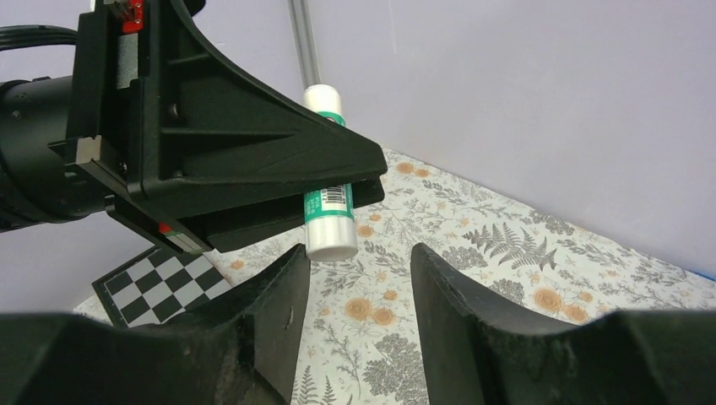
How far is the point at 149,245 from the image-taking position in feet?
2.338

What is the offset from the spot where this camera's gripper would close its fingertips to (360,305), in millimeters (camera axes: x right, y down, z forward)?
(-1, 135, 420)

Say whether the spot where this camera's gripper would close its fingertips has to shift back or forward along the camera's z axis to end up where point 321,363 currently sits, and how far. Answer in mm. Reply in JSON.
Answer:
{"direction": "forward", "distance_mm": 358}

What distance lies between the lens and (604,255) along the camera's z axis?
1.978 feet

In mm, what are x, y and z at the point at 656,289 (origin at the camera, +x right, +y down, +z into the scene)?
(450, 127, 551)

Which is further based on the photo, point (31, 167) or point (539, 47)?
point (539, 47)

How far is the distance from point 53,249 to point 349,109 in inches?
24.69

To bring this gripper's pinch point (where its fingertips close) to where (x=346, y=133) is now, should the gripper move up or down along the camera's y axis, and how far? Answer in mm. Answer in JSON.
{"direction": "up", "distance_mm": 47}

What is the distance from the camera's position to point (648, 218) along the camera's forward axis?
0.572 metres

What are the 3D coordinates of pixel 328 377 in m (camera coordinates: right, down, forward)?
(-0.045, 0.232, 0.493)

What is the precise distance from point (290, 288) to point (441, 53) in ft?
2.022

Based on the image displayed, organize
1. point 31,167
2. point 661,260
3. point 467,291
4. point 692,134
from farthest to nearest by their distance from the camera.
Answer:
point 661,260 > point 692,134 > point 31,167 > point 467,291

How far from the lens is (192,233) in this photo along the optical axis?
5.66 inches

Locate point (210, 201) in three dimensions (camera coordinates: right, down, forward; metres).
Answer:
(-0.052, -0.002, 0.126)

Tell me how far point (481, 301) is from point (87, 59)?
0.154 m

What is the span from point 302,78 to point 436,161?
0.369m

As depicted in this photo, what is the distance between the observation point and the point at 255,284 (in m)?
0.098

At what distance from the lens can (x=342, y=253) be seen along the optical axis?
0.135m

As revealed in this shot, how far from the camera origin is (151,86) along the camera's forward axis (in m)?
0.129

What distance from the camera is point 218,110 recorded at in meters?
0.142

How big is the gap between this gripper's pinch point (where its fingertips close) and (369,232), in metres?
0.529

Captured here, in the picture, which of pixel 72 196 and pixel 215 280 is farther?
pixel 215 280

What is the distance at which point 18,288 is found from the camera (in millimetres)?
574

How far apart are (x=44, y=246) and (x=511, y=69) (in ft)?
2.604

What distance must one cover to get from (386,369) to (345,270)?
179mm

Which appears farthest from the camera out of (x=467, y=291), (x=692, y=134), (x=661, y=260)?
(x=661, y=260)

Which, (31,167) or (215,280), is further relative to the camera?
(215,280)
